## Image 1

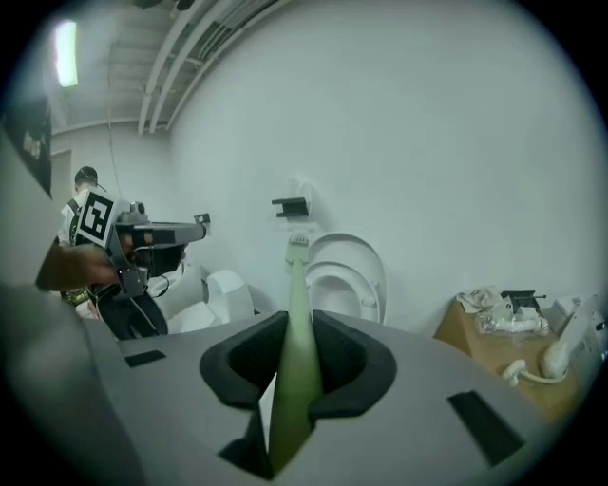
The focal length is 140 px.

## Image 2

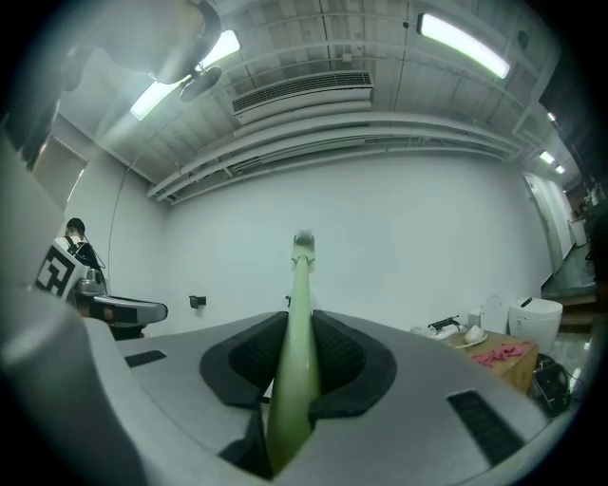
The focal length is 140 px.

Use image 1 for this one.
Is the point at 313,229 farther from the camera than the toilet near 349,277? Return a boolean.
True
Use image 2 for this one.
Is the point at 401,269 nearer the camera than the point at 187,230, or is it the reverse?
The point at 401,269.
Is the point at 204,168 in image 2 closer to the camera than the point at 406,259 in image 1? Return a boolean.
False
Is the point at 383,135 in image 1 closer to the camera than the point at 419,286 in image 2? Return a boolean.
True
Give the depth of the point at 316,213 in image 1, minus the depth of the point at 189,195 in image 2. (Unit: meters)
-1.087 metres.
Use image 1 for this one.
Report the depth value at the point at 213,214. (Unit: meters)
1.266 metres.
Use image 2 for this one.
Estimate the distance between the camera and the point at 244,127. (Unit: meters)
1.153 metres.
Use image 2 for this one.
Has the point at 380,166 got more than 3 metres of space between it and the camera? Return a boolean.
False
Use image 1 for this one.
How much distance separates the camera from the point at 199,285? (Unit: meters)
1.674 metres.
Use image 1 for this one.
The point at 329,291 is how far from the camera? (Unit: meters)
0.657 metres.
